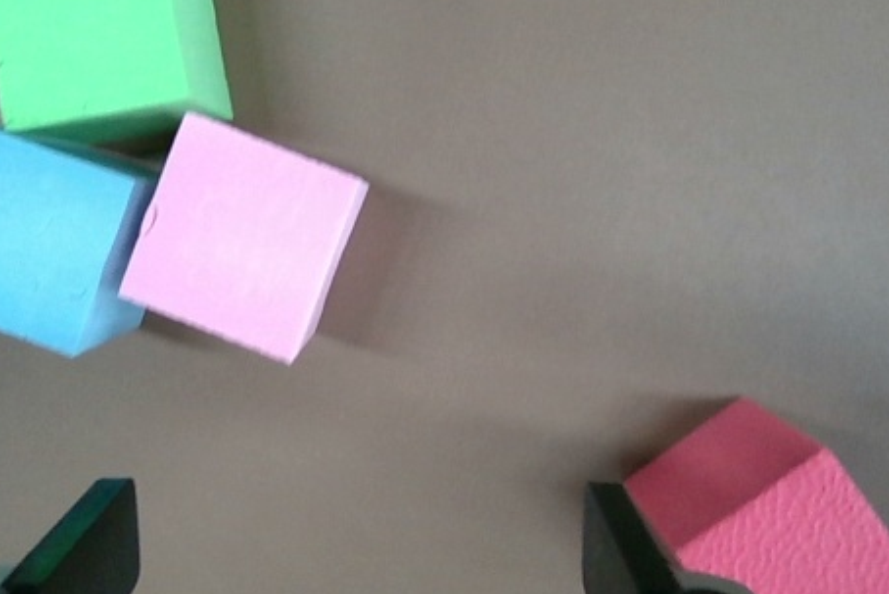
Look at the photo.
### The blue block at <34, 228> is the destination. Which way should the pink block at <750, 502> be pushed: left or right?
Left

### Sideways direction to move the gripper toward the green block at <98, 4>?
Left

### If the blue block at <34, 228> is your reference, is the pink block at <750, 502> up or down in this image?
Down

